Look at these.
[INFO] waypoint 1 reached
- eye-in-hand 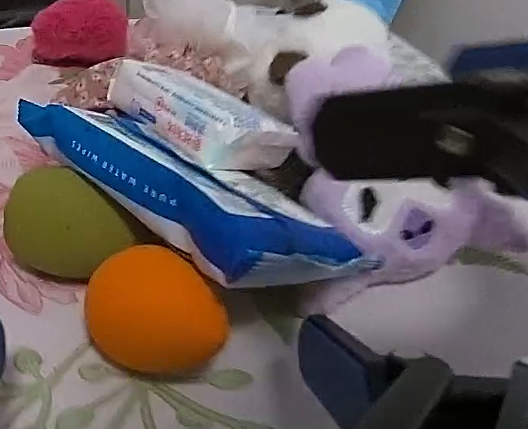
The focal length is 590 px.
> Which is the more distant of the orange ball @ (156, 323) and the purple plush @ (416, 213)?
The purple plush, I'd say.
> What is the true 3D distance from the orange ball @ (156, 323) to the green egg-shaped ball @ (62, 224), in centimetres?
Roughly 5.6 cm.
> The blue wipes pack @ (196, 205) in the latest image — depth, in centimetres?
It's roughly 16.7 cm from the lens.
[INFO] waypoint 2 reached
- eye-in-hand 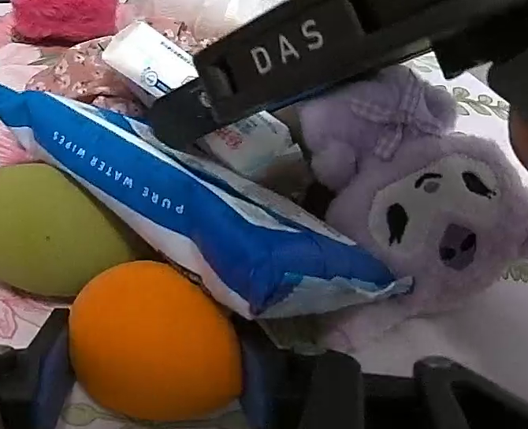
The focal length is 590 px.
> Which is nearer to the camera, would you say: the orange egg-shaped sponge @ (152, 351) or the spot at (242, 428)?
The orange egg-shaped sponge @ (152, 351), I think.
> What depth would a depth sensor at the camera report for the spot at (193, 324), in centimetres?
Roughly 12.3 cm from the viewpoint.
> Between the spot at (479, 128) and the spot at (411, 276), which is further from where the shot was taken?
Probably the spot at (479, 128).
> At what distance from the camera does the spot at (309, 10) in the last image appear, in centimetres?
Somewhere near 11.2 cm.
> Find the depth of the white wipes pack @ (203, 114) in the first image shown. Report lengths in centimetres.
That's 23.2 cm.
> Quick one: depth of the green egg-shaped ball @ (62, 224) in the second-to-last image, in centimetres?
It's 19.5 cm away.
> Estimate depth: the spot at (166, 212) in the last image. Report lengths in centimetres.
Roughly 13.7 cm.
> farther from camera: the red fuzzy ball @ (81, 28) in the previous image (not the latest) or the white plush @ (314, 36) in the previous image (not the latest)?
It's the red fuzzy ball.
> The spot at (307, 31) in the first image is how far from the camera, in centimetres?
About 26.9 cm from the camera.
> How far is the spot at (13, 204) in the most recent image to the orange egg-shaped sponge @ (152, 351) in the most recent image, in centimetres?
Best guess: 6.7 cm.
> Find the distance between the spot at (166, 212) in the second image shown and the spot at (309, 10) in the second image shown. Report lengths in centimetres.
I'd say 5.7 cm.
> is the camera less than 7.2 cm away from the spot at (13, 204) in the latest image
no
